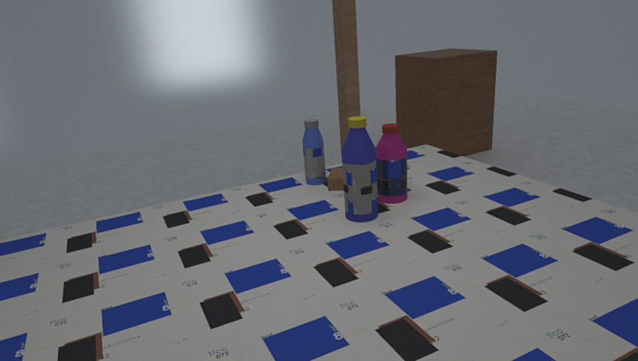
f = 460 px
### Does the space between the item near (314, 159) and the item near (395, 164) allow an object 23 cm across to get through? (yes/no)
no

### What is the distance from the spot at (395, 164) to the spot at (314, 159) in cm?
roughly 20 cm

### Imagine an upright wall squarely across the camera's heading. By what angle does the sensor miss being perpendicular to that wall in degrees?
roughly 70 deg

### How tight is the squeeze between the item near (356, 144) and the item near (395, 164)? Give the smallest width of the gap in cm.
roughly 4 cm

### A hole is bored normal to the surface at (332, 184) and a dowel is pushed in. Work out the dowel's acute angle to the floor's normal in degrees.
roughly 90 deg

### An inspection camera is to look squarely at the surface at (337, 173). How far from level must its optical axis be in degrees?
roughly 90 deg

